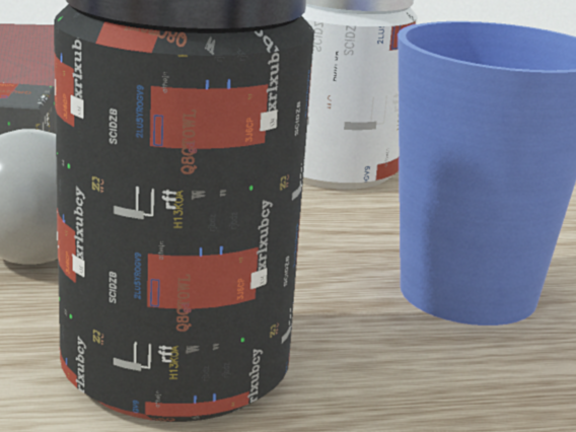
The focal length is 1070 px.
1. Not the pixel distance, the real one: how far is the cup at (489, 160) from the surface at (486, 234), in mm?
Approx. 31 millimeters
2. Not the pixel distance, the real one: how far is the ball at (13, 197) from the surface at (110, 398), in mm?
Approx. 113 millimeters
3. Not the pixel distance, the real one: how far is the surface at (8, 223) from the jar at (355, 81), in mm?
Approx. 196 millimeters
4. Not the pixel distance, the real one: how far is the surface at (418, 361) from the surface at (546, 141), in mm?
Approx. 95 millimeters
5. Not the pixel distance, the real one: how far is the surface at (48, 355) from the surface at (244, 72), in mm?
Approx. 143 millimeters
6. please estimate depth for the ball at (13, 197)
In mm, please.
Approx. 423 millimeters
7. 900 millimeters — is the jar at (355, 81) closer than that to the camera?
Yes
